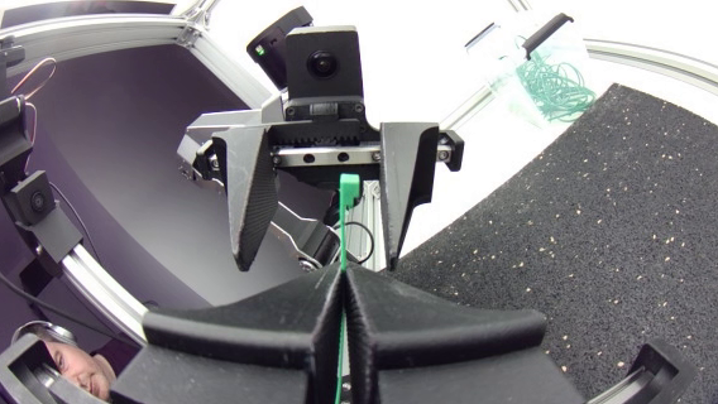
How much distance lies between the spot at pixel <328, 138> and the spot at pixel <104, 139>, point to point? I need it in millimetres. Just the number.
1646
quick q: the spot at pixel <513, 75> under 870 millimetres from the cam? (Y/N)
Y.
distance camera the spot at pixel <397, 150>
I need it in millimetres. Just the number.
130
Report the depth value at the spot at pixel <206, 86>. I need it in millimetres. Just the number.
1652
